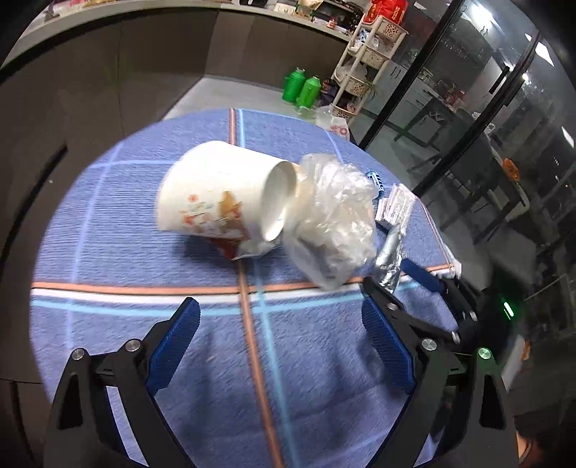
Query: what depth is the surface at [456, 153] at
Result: 70.3 cm
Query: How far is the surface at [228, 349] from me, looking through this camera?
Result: 14.3 cm
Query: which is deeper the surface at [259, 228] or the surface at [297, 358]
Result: the surface at [297, 358]
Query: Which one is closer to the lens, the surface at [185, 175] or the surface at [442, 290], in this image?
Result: the surface at [185, 175]
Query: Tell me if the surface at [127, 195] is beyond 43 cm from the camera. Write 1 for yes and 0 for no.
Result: 0
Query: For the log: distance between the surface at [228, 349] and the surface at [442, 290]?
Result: 20.1 cm
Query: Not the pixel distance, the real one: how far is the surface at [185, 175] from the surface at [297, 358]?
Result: 15.6 cm
